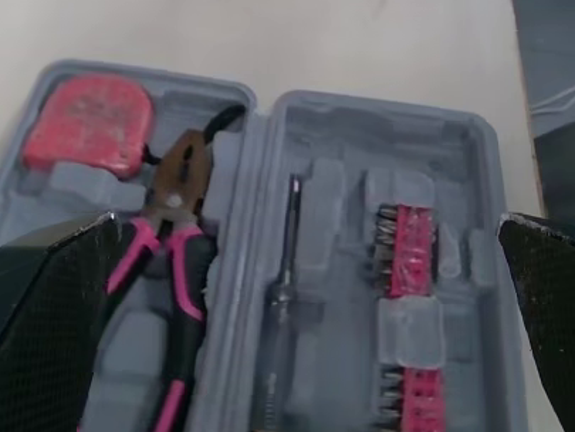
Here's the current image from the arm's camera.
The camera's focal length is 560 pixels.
What's the camera depth reading for the thin screwdriver at x=278, y=319, in centimeters?
=> 25.1
Of the pink tape measure at x=90, y=127 and point x=484, y=3, which lies nearer to the camera?
=> pink tape measure at x=90, y=127
Check whether point x=484, y=205 lies at a greater depth than point x=367, y=36.
=> No.
Please identify which of point x=24, y=199 and point x=440, y=91 is nearest the camera.
=> point x=24, y=199
